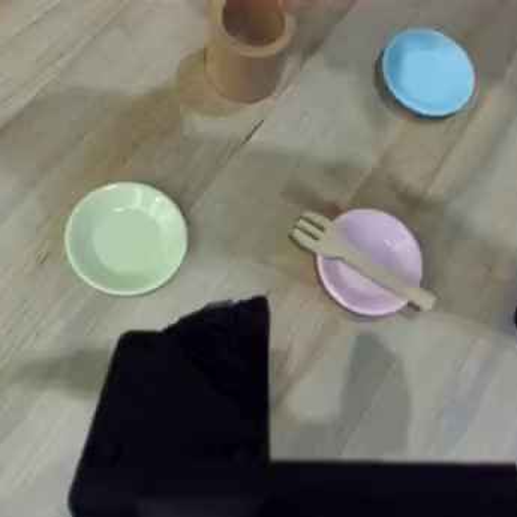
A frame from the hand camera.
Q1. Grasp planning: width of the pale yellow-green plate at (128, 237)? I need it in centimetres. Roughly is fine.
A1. About 8 cm across.

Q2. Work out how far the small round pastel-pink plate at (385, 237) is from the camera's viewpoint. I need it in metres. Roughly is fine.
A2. It's roughly 0.40 m from the lens.

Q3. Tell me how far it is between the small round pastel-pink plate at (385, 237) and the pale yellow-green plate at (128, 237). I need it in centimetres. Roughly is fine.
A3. About 18 cm apart.

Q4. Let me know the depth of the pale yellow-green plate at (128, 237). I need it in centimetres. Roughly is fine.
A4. Roughly 37 cm from the viewpoint.

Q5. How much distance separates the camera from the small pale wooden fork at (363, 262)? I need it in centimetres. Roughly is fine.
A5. Depth: 39 cm.

